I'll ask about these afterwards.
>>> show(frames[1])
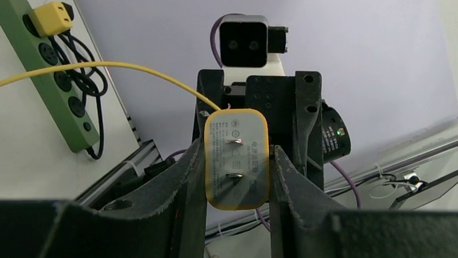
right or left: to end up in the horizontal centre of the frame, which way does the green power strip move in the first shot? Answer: right
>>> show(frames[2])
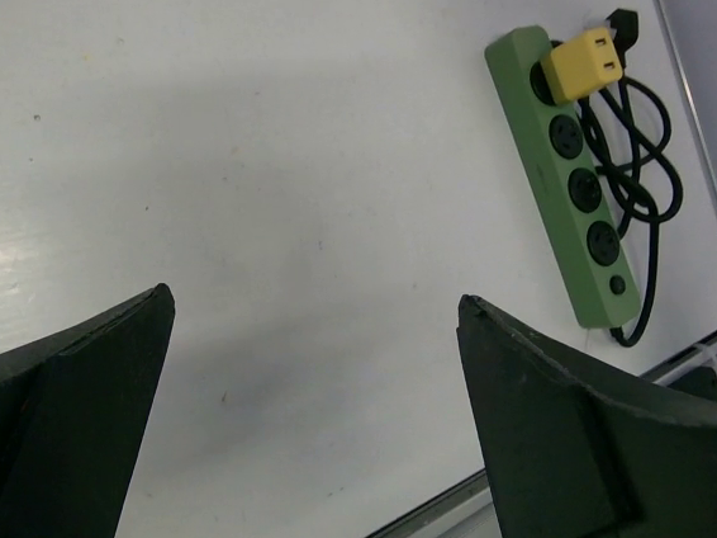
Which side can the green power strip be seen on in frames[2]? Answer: right
